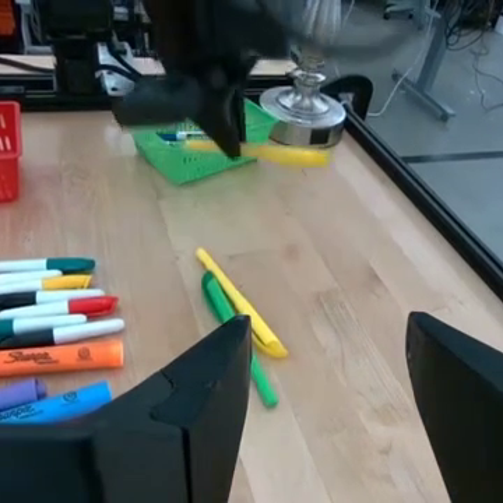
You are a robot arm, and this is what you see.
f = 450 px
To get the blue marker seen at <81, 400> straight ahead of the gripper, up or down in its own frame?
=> down
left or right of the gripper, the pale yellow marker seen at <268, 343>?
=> left
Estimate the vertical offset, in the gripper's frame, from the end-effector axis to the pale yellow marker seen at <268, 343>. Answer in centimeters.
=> down 13.6
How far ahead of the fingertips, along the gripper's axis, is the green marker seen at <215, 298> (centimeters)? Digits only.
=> 24.9
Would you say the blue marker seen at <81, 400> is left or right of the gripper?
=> left
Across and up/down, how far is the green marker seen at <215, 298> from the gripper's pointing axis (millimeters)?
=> left 66 / down 113
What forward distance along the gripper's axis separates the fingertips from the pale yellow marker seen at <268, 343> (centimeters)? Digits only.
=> 21.6
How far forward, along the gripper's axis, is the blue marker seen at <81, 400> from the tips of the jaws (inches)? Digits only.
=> 5.7
